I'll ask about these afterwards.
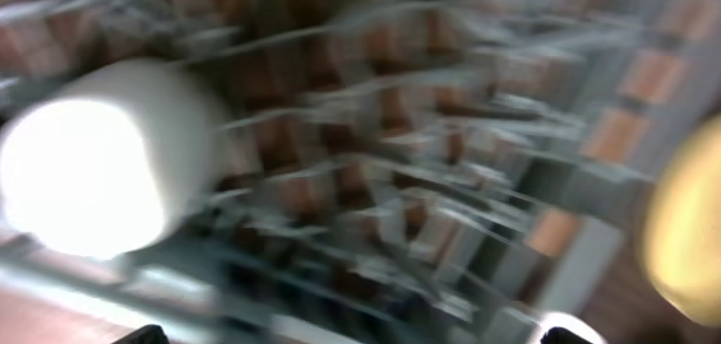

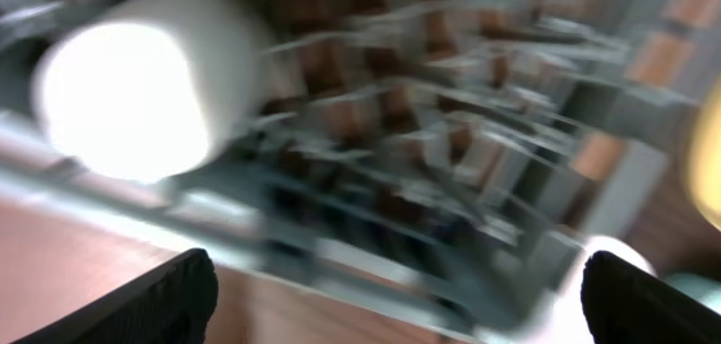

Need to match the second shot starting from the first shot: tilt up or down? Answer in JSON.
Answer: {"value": "down"}
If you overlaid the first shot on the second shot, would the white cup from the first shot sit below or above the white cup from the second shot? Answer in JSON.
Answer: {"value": "below"}
